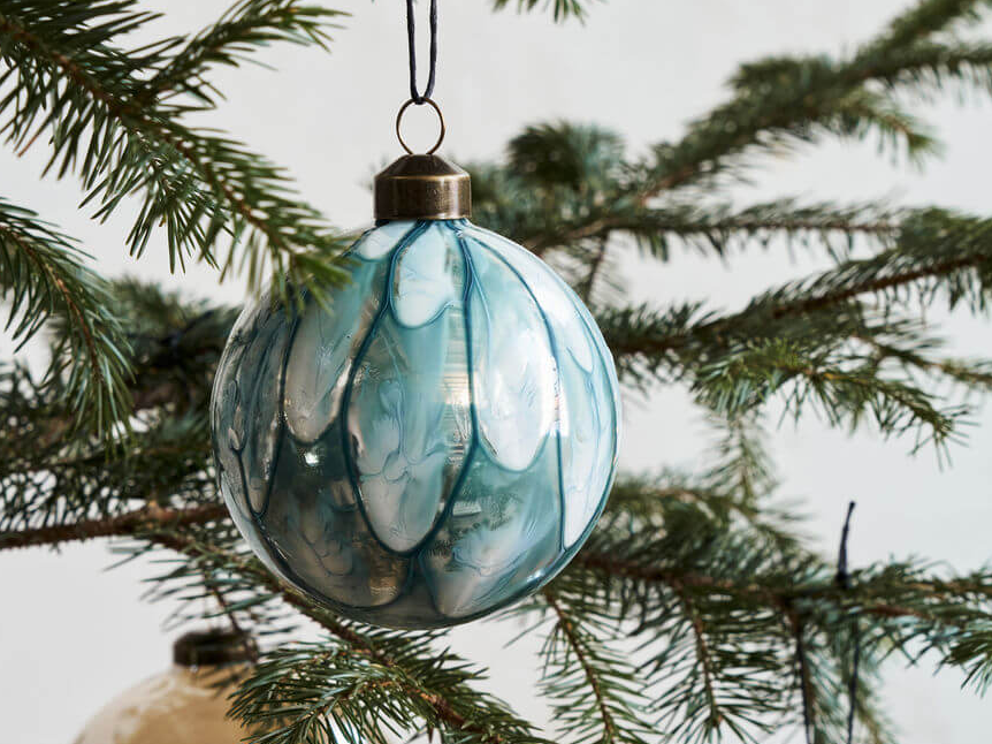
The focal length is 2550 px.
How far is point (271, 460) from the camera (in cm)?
44.4
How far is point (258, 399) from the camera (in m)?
0.444
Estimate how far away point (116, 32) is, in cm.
42.2
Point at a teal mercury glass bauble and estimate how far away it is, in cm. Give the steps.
Location: (420, 418)
Edges: (361, 619), (465, 176)
Size in pixels = √((465 - 361)² + (619 - 176)²) = 455 px
Physical size ≈ 7.9 cm
Depth = focal length · physical size / size in pixels = 2550 · 7.9 / 455 = 44.3 cm
